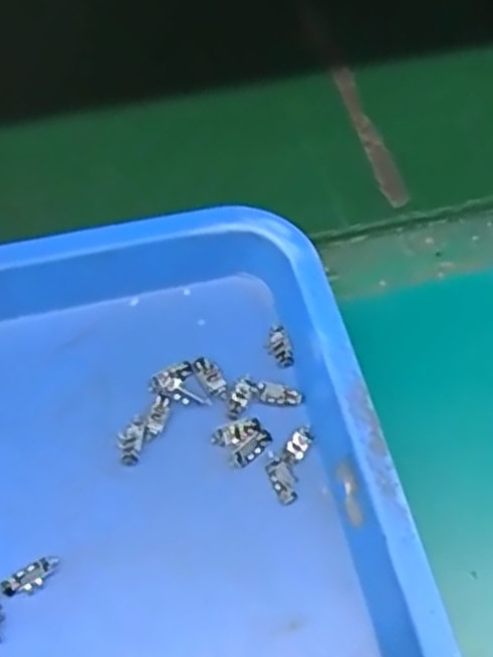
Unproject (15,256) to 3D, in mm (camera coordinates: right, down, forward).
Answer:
(-125, -39, 439)

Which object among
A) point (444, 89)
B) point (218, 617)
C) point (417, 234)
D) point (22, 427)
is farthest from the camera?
point (444, 89)

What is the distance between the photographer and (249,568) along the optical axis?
15.34 inches

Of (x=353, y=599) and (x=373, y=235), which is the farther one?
(x=373, y=235)

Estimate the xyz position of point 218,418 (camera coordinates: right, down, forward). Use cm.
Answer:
(-1.5, 4.9, 42.6)

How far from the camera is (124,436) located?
41.8cm

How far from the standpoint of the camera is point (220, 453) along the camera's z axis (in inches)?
16.37

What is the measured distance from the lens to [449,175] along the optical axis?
52.8 cm

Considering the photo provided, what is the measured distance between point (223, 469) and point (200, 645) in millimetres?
87

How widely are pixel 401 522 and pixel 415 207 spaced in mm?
230

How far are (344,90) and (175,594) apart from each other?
359 mm

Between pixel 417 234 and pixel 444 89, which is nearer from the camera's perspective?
pixel 417 234

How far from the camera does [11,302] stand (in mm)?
454

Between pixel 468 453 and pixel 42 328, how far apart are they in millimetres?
249

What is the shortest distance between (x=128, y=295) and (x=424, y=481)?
19.9 cm

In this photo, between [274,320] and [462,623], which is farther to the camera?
[274,320]

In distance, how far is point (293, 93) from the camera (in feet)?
1.826

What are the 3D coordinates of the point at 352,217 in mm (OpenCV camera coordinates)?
(69, -72, 515)

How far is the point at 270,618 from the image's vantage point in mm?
378

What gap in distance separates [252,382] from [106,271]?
0.105 meters

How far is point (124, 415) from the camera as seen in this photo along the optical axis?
1.405 feet

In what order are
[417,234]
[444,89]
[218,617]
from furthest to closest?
[444,89], [417,234], [218,617]

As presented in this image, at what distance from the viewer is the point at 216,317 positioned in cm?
46.2
